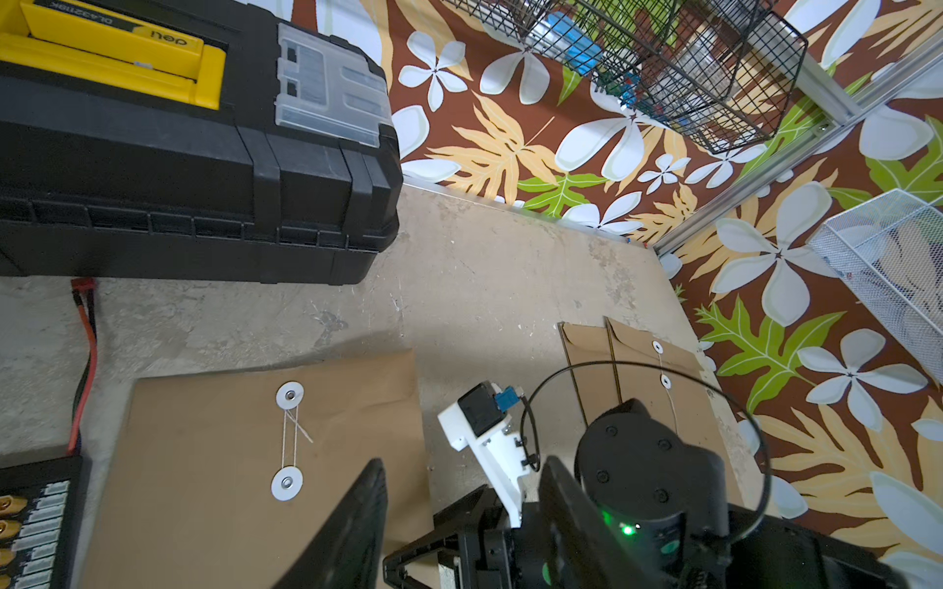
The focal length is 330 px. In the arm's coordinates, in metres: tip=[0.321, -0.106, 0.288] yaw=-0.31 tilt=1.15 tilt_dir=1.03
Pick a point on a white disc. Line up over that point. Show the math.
White disc: at (286, 483)
Spot straight below the gripper: (330, 522)
Offset right in the picture: about -0.043 m
Offset up in the picture: about 0.027 m
Picture right, in the arm's axes = (cos(yaw), sin(yaw)) = (cos(-0.31), sin(-0.31)) = (0.952, -0.305)
Picture up, in the arm's axes = (-sin(yaw), cos(yaw)) = (0.305, 0.952)
Move = offset right * picture right + offset up * picture up = -0.043 * (0.952, -0.305) + 0.027 * (0.305, 0.952) = (-0.033, 0.039) m
Target = tip + move = (0.321, -0.106) + (-0.033, 0.039) = (0.288, -0.067) m
Length of the move = sqrt((-0.033)^2 + 0.039^2) = 0.051 m
Already lined up (within 0.02 m)? 0.051 >= 0.02, so no
